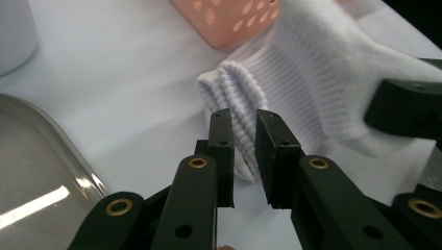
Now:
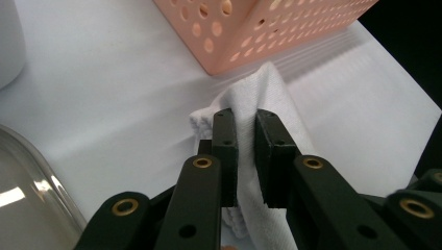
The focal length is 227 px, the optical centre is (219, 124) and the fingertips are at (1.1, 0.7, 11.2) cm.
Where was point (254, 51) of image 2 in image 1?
[257, 20]
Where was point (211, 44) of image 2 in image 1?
[212, 15]
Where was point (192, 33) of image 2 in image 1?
[193, 7]
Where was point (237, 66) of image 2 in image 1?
[241, 37]
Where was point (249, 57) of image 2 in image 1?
[253, 28]
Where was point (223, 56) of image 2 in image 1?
[225, 27]
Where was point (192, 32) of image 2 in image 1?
[193, 7]
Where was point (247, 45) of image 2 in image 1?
[249, 12]
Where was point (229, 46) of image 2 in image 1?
[230, 14]
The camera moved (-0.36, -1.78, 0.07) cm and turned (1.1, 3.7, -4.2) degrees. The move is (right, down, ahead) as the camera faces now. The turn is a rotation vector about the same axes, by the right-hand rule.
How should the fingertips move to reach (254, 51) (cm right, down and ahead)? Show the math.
Same point in image 1: (257, 20)
Lens distortion: small
With the camera's turn undone = (257, 20) rotated by (-1.1, -3.7, 4.2) degrees = (249, 29)
Shift in y = 29 - 51 = -22 px
Pixels from centre = 29 - 124 = -95 px
Depth = (focal length * move down - pixels from centre * move ahead) / shift = (227 * (-1.78) - (-95) * 0.07) / (-22) = (-404.06 - (-6.65)) / (-22) = -397.41 / (-22) = 18.1 cm
Right of the camera = (x - centre x) * depth / focal length = (254 - 219) * 18.1 / 227 = 2.8 cm
Down from the camera = (y - centre y) * depth / focal length = (51 - 124) * 18.1 / 227 = -5.8 cm
From the fingertips = (right, down, depth) - fingertips = (2.8, -5.8, 18.1) - (1.1, 0.7, 11.2) = (1.7, -6.5, 6.9) cm
Between the fingers? no
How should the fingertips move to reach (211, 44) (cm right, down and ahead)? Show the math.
Same point in image 1: (212, 15)
Lens distortion: small
With the camera's turn undone = (212, 15) rotated by (-1.1, -3.7, 4.2) degrees = (205, 19)
Shift in y = 19 - 44 = -25 px
Pixels from centre = 19 - 124 = -105 px
Depth = (focal length * move down - pixels from centre * move ahead) / shift = (227 * (-1.78) - (-105) * 0.07) / (-25) = (-404.06 - (-7.35)) / (-25) = -396.71 / (-25) = 15.9 cm
Right of the camera = (x - centre x) * depth / focal length = (211 - 219) * 15.9 / 227 = -0.6 cm
Down from the camera = (y - centre y) * depth / focal length = (44 - 124) * 15.9 / 227 = -5.6 cm
From the fingertips = (right, down, depth) - fingertips = (-0.6, -5.6, 15.9) - (1.1, 0.7, 11.2) = (-1.7, -6.3, 4.7) cm
Between the fingers? no
